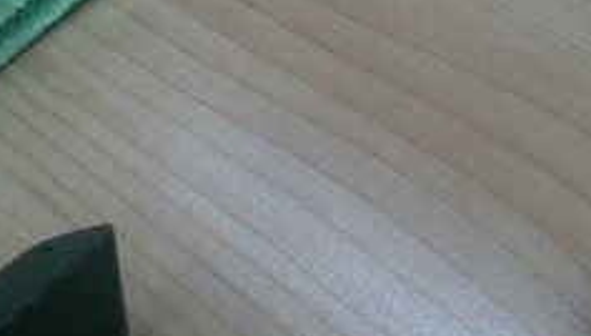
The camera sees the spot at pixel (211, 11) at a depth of 13.8 cm.
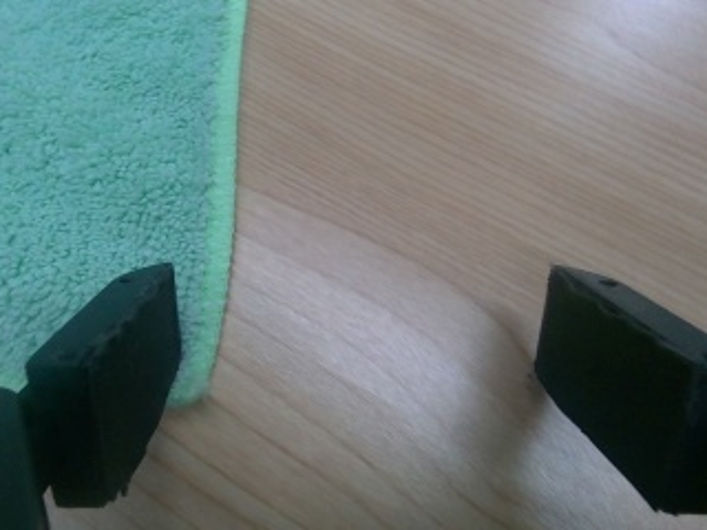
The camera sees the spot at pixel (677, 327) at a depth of 7.0 cm.
